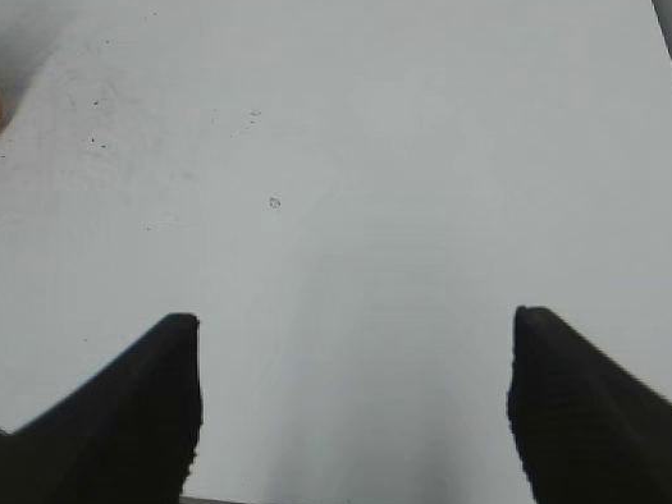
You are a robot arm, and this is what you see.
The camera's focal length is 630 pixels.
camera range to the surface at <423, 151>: 45.1 centimetres
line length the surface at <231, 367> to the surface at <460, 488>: 13.5 centimetres
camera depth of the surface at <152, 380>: 9.6 centimetres
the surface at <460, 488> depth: 32.2 centimetres
